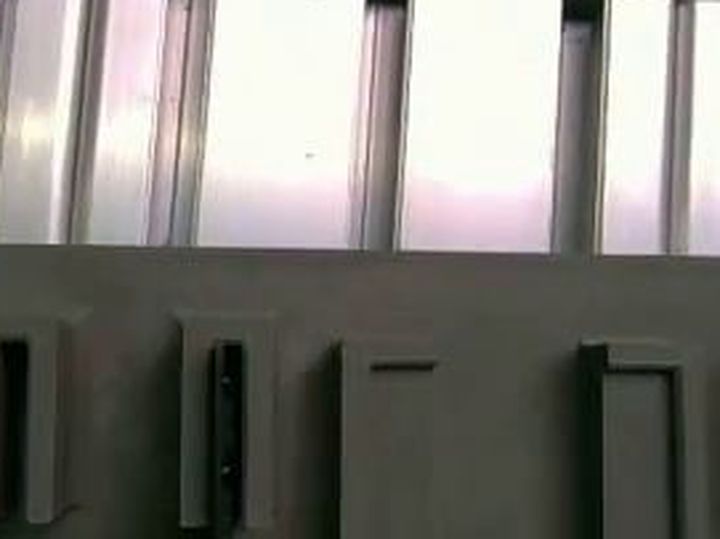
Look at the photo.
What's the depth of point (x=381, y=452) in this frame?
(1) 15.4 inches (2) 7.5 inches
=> 2
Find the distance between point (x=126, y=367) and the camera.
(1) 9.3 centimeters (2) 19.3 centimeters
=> 2
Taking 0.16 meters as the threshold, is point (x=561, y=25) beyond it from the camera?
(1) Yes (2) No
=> 1
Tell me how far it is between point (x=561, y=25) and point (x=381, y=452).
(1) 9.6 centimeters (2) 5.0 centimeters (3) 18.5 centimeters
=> 1
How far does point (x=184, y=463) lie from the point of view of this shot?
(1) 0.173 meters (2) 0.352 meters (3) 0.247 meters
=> 1
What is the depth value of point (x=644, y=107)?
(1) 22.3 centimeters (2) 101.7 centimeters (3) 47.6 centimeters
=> 1
